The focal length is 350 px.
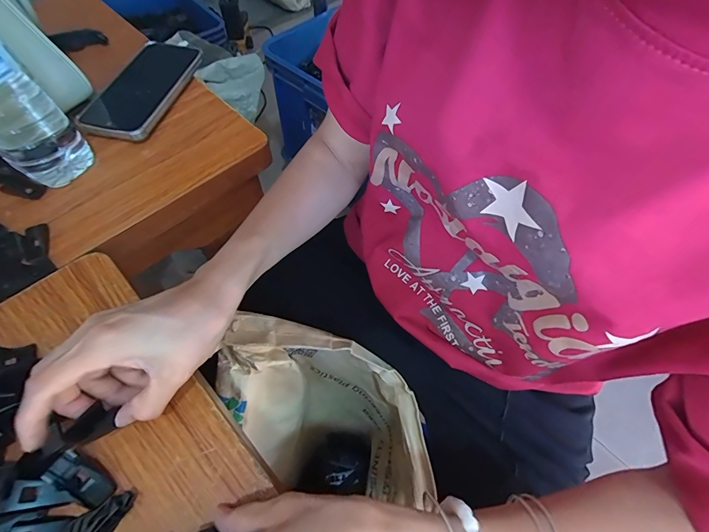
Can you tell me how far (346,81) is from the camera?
0.262 meters

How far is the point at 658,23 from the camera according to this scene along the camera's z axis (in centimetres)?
11.7

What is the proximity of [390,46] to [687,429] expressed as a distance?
0.276 meters

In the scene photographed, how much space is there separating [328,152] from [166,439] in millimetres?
272

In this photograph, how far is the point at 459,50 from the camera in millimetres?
178

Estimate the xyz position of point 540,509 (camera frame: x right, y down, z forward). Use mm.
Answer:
(108, 142, 203)

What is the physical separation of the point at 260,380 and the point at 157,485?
0.603ft

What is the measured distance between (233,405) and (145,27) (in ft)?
4.338

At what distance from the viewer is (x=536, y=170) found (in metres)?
0.175

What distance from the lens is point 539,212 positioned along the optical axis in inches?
7.19

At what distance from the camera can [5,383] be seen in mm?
244

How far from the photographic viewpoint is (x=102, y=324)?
0.210 meters

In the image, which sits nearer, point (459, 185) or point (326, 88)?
point (459, 185)

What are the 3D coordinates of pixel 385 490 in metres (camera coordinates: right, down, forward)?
(0.043, 0.305, 0.476)

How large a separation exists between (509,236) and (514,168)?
0.143 feet

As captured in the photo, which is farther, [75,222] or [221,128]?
[221,128]

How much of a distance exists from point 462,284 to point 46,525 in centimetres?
32.8

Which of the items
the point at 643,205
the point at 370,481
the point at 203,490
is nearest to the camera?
the point at 643,205

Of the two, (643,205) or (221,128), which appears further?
(221,128)

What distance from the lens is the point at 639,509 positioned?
0.668ft

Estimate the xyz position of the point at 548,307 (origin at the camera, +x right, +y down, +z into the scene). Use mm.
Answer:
(128, 27, 231)

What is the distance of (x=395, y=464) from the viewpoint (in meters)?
0.464

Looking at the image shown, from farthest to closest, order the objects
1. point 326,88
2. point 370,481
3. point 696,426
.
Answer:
point 370,481, point 326,88, point 696,426
